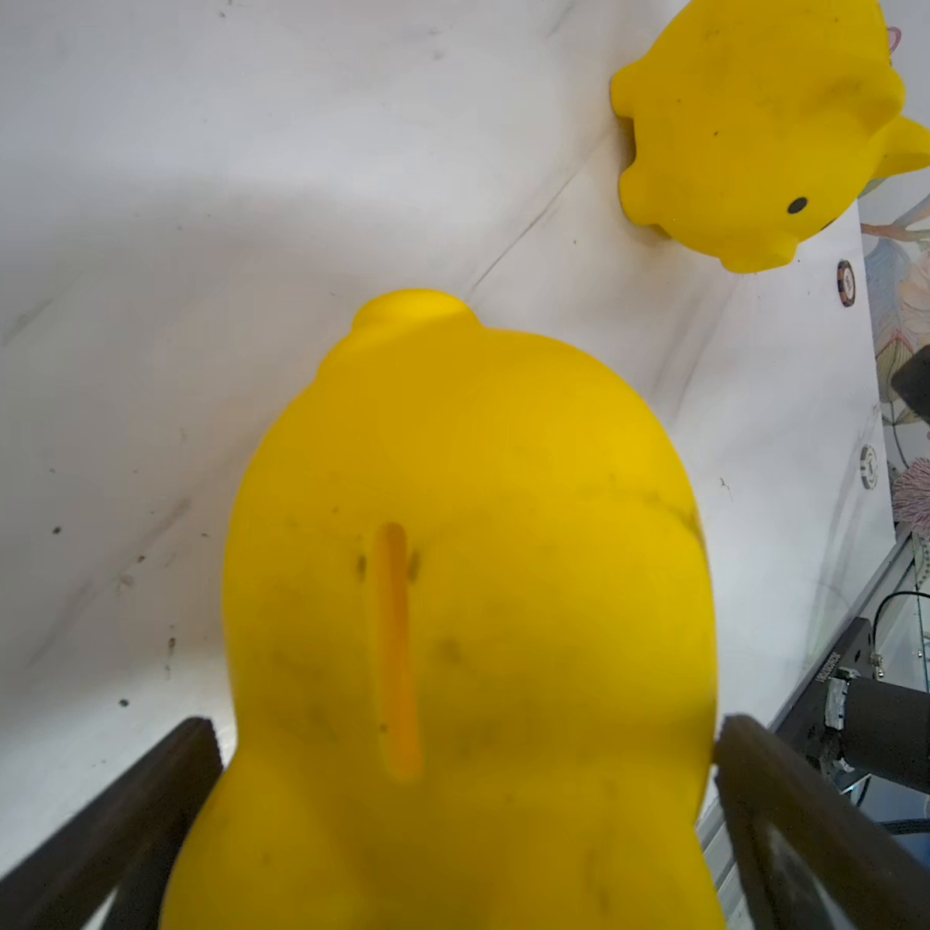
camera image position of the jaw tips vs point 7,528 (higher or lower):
lower
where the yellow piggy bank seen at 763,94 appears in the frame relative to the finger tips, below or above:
above
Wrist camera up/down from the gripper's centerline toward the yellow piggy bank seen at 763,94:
up
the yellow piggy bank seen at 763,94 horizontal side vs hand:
right
